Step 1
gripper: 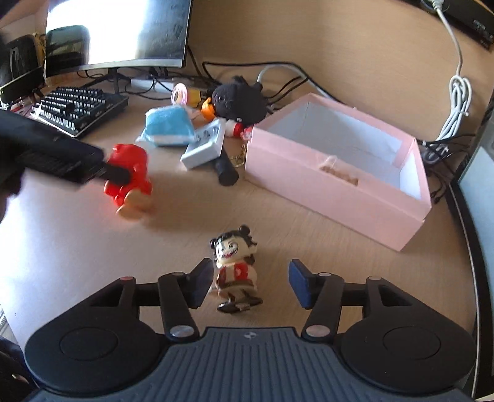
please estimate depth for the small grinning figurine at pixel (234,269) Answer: Around 0.146 metres.
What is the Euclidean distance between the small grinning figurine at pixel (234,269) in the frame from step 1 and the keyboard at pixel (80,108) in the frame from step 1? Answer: Just about 0.444 metres.
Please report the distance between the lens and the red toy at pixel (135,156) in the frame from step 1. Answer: It's about 0.196 metres away.
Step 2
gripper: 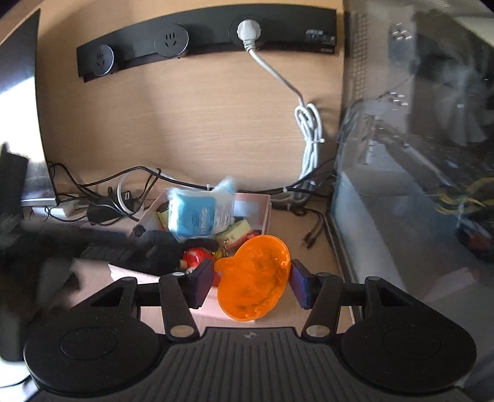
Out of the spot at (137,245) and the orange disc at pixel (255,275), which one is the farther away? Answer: That's the spot at (137,245).
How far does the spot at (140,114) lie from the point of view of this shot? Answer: It's 0.374 metres away.
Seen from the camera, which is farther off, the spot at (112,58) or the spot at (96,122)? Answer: That's the spot at (96,122).
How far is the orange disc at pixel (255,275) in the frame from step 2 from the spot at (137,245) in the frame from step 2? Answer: Roughly 0.213 metres in a straight line.
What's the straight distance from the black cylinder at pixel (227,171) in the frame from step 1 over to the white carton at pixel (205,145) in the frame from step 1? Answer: I get 0.043 metres.
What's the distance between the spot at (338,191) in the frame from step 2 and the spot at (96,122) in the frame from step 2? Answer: Roughly 0.494 metres in a straight line.
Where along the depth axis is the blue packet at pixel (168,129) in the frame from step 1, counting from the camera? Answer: It's about 0.275 metres away.
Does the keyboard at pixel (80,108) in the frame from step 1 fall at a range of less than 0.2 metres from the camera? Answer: nope
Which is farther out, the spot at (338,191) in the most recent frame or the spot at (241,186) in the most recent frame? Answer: I think the spot at (241,186) in the most recent frame.
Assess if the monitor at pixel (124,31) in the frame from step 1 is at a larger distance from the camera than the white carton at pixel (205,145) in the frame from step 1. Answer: yep
